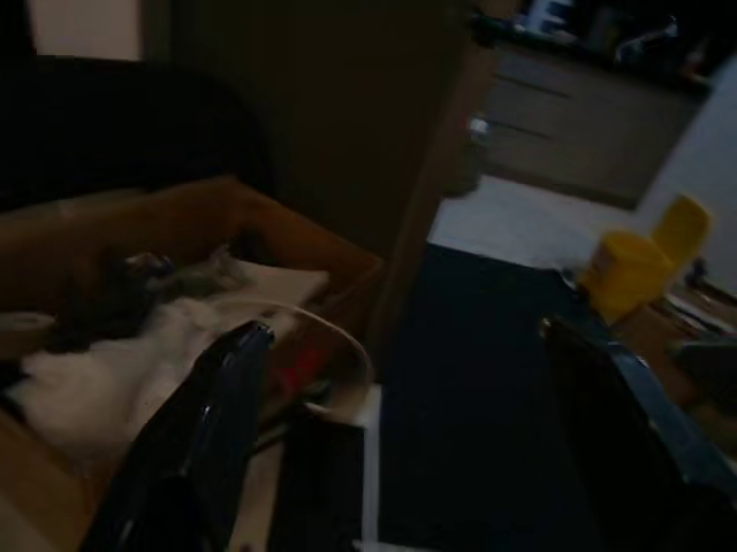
The camera depth at point (289, 514) is 859 mm.
The photo places point (253, 313) at a depth of 527 mm.
Point (124, 320) has a depth from the camera of 461 mm.
The distance separating point (124, 320) and point (248, 184) is roughly 384 mm.
The distance between the lens and point (478, 73) is 756 mm.
Point (202, 219) is at a depth of 733 mm.
In this image, the depth of point (644, 414) is roughly 71 mm.
In this image, the depth of point (248, 184) is roughly 790 mm.
